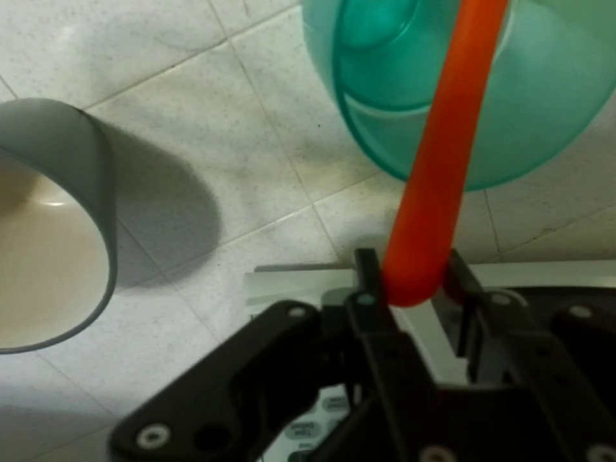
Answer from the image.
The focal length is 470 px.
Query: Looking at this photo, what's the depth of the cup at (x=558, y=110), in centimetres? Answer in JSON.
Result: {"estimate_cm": 15.0}
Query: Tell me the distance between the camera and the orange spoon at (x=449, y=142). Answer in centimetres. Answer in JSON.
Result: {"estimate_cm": 14.2}
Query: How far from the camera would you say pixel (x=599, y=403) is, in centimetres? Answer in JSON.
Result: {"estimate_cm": 8.1}
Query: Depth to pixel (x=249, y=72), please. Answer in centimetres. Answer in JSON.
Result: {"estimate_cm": 25.4}
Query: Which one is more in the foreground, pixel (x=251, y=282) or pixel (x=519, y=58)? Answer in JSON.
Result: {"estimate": "pixel (x=519, y=58)"}
